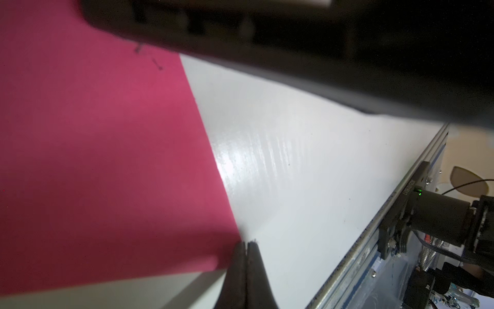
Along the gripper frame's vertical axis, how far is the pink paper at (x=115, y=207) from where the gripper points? Nudge it 4.3 cm up.
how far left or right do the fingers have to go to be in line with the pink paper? About 4.8 cm left, I think.
